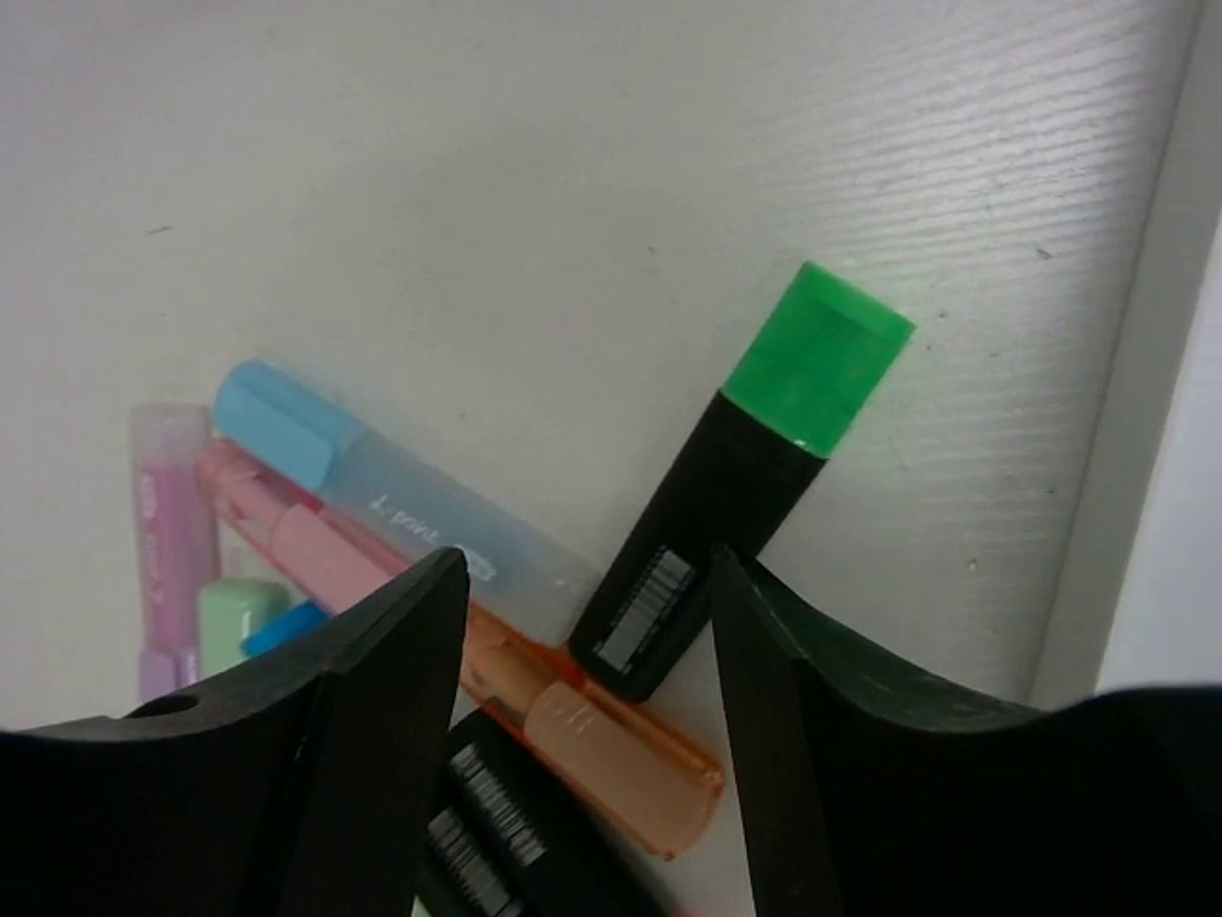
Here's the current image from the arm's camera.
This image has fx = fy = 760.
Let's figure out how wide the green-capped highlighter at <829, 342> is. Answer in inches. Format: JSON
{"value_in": 1.0}
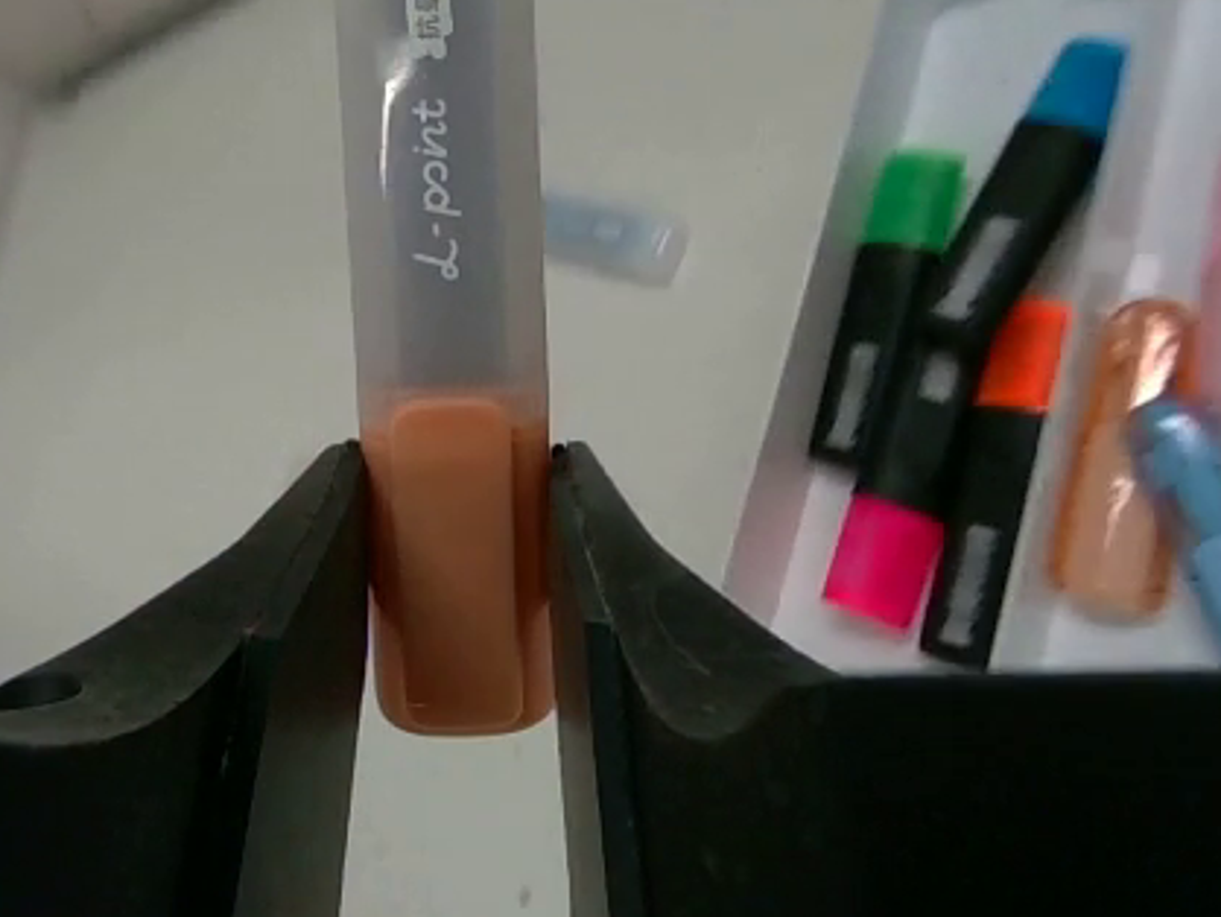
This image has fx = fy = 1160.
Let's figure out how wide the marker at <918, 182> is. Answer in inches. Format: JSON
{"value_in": 0.9}
